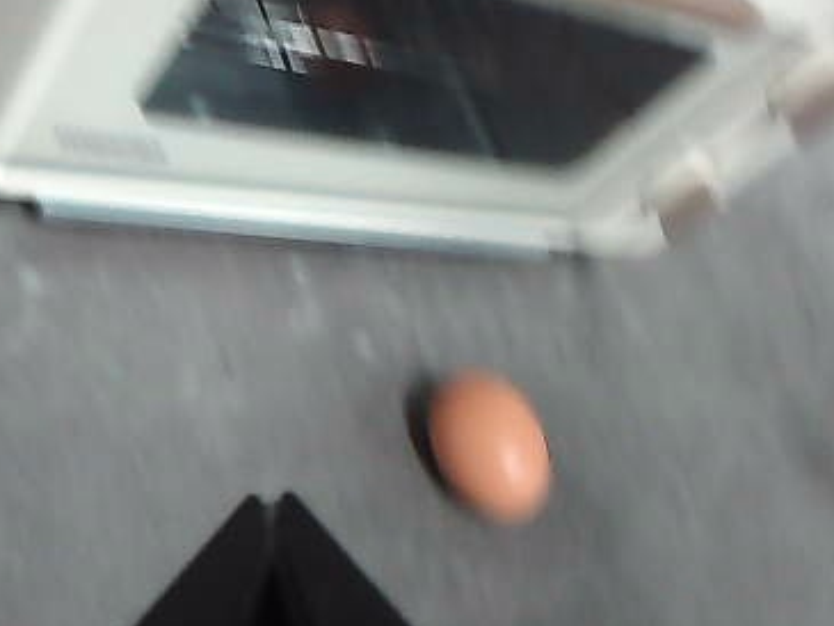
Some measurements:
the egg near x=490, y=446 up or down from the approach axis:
down
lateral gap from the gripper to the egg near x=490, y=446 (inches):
3 right
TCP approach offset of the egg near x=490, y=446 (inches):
10
